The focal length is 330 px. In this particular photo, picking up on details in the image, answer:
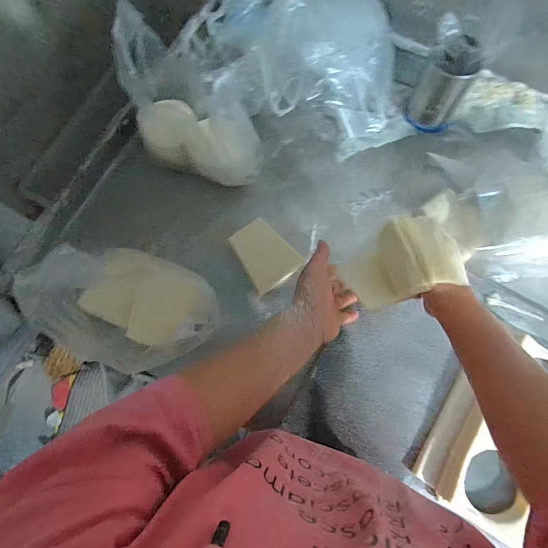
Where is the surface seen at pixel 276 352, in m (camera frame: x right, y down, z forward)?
(0.003, 0.082, 0.353)

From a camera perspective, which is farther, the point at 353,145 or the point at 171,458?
the point at 353,145

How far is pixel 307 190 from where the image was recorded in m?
0.596

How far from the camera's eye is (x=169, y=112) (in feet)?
1.655

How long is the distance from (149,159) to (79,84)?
0.510m

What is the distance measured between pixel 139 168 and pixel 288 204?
0.865 feet

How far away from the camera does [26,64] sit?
0.772 meters

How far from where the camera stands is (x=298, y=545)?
214 mm

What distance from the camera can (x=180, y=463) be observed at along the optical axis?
27.6 cm

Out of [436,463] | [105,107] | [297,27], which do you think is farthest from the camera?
[105,107]

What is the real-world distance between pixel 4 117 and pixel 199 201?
593mm

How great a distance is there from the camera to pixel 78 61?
0.847 m

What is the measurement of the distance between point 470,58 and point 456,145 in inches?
5.20

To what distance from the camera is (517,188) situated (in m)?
0.505

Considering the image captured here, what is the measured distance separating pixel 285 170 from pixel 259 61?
7.25 inches

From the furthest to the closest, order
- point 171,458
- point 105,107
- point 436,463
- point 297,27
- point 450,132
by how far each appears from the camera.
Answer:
point 105,107 → point 450,132 → point 297,27 → point 436,463 → point 171,458

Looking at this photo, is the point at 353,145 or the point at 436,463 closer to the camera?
the point at 436,463

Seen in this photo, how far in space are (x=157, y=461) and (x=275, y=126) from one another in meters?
0.553

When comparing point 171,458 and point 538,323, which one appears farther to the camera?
point 538,323

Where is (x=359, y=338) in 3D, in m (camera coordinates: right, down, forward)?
(0.130, 0.098, 0.512)

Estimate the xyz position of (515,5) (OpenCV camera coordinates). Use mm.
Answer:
(383, -427, 532)

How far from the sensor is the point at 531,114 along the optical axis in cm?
61.5

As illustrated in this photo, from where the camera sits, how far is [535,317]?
50.5 cm
